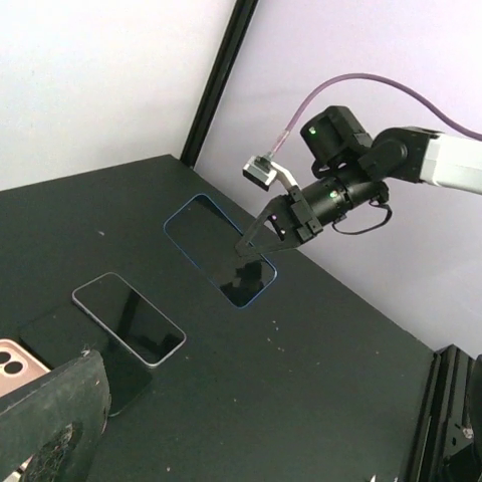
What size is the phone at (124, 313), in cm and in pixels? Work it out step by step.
Real size ≈ 15.0 cm
Edges: (88, 282), (172, 354)
Apparent size = √((172 - 88)² + (354 - 282)²) = 111 px
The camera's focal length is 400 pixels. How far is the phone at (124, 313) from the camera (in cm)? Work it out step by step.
Distance = focal length × real size / apparent size = 400 × 15.0 / 111 = 54.1 cm
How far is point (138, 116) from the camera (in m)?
0.731
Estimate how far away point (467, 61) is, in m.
0.637
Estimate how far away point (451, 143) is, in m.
0.420
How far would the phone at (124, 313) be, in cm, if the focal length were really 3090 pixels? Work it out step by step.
Distance = focal length × real size / apparent size = 3090 × 15.0 / 111 = 417.6 cm
